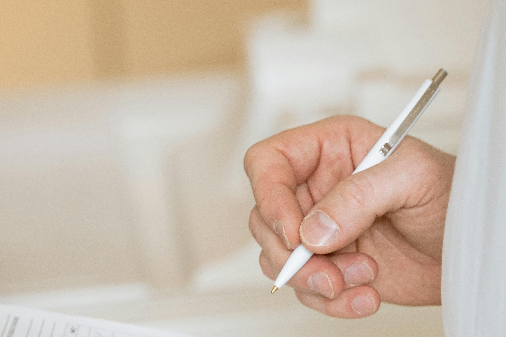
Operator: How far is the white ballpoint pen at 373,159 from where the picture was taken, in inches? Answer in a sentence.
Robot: The white ballpoint pen at 373,159 lies at roughly 20.9 in from the camera.
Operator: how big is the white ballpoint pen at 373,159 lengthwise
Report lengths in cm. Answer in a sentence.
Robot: Based on the photo, the length of the white ballpoint pen at 373,159 is estimated at 13.2 cm.
